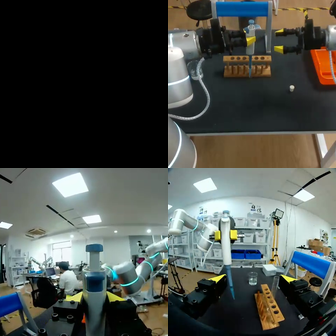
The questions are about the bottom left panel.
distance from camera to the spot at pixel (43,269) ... 269.7 centimeters
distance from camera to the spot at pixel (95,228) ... 396.0 centimeters
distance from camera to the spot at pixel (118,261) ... 499.1 centimeters
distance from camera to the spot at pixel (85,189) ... 158.3 centimeters
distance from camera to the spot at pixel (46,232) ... 425.5 centimeters
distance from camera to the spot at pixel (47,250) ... 619.6 centimeters
